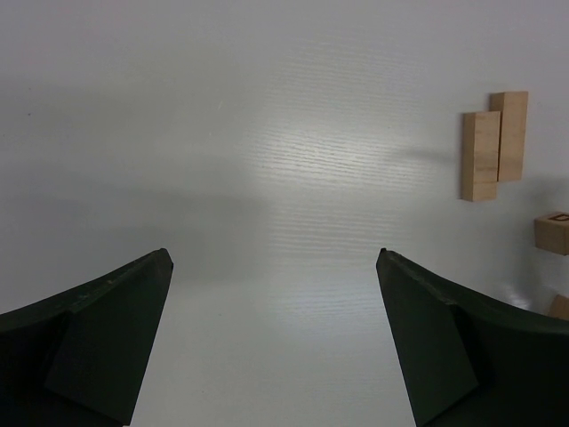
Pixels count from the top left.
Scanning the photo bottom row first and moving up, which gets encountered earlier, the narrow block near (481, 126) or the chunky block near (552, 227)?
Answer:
The chunky block.
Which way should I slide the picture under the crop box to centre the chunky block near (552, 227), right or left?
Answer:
Left.
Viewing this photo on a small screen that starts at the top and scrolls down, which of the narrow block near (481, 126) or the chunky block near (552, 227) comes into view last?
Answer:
The chunky block.
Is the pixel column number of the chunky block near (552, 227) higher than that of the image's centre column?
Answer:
Yes.
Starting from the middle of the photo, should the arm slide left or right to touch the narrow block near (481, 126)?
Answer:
Right.
